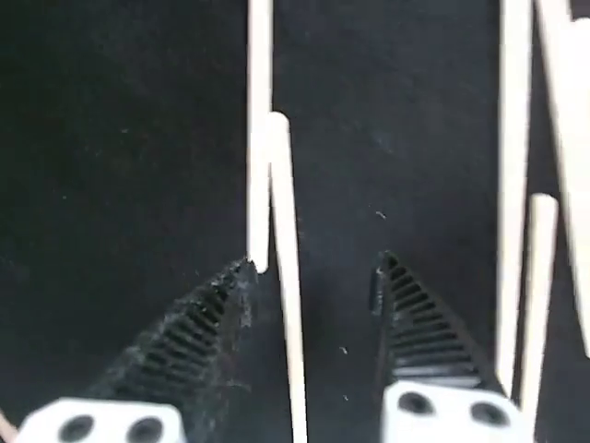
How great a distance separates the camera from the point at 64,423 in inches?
2.82

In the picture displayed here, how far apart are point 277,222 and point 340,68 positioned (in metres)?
0.056

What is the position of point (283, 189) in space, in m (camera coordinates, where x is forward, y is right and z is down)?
(0.147, -0.002, -0.009)

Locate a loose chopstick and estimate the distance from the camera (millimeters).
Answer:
(289, 305), 160 millimeters

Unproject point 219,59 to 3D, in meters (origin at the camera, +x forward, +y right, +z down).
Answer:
(0.134, -0.022, -0.050)

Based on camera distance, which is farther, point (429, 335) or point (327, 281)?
point (327, 281)

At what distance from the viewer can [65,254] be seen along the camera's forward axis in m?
0.150

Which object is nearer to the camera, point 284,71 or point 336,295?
point 284,71

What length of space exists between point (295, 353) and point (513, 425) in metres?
0.103

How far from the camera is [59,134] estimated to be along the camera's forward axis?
13.8 cm

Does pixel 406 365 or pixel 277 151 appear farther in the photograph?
pixel 277 151

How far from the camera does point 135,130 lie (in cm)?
13.9

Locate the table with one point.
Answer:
[121,138]

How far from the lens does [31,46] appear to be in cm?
13.0

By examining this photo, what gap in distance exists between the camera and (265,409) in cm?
17.4

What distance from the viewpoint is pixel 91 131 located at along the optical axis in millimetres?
139

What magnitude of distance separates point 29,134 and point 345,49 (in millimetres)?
107

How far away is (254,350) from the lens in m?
0.165

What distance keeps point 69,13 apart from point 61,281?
3.55 inches
